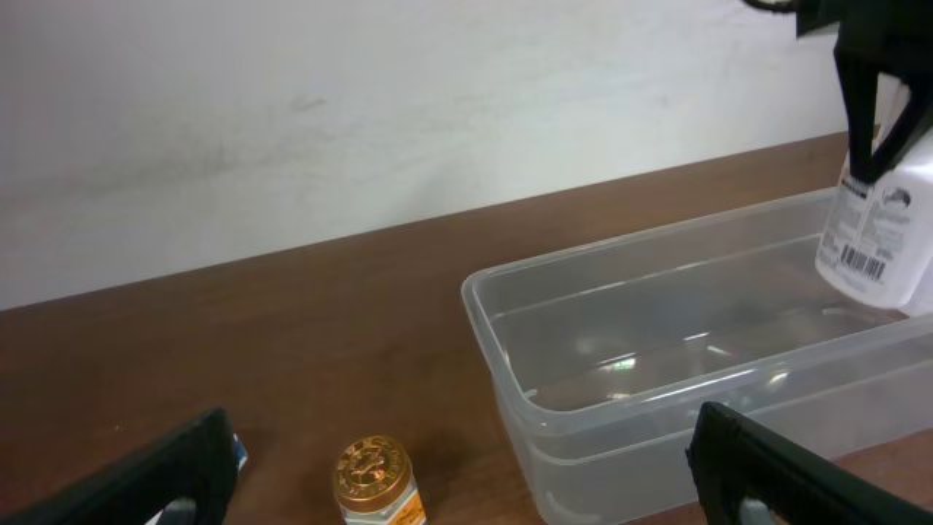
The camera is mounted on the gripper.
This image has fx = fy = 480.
The off-center distance of the white bottle near x=876, y=245 from the gripper centerline is 0.232 meters right.
In the left-right direction, the container near x=646, y=323 is displaced from the claw by 0.129 meters right.
Judging by eye, the container near x=646, y=323 is 0.342 meters from the camera.
Ignoring sideways offset, the white bottle near x=876, y=245 is ahead of the fingertips along the gripper's axis by 0.172 meters.
Distance from the claw tips to the jar is estimated at 0.159 meters.
